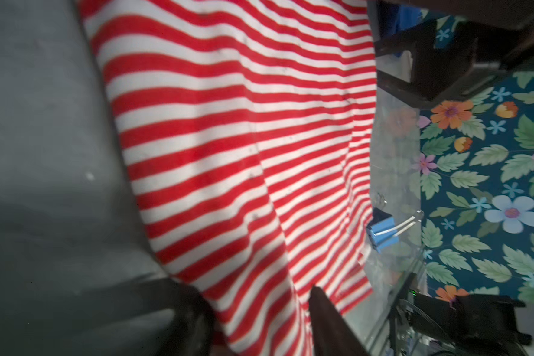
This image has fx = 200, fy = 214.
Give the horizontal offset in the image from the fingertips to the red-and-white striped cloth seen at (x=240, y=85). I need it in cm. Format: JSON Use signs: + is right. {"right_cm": -0.9}
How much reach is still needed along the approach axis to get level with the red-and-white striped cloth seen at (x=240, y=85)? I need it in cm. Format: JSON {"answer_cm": 3.2}
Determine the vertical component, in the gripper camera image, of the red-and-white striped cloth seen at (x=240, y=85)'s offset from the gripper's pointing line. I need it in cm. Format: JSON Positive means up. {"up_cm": 8.4}
